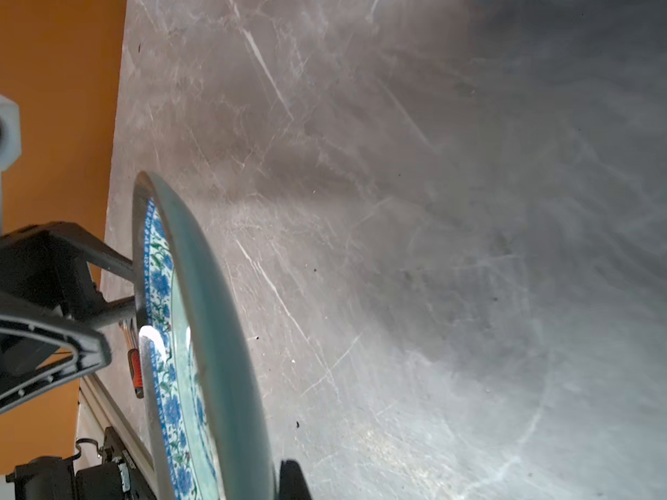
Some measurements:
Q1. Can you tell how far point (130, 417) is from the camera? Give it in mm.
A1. 488

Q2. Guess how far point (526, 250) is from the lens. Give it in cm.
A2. 19.1

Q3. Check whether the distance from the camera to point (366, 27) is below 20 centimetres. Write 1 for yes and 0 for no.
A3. 0

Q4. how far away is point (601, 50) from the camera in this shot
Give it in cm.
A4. 18.2

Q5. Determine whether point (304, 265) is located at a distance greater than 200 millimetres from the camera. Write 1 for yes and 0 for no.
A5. 1

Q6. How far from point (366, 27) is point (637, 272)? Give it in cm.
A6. 20.2

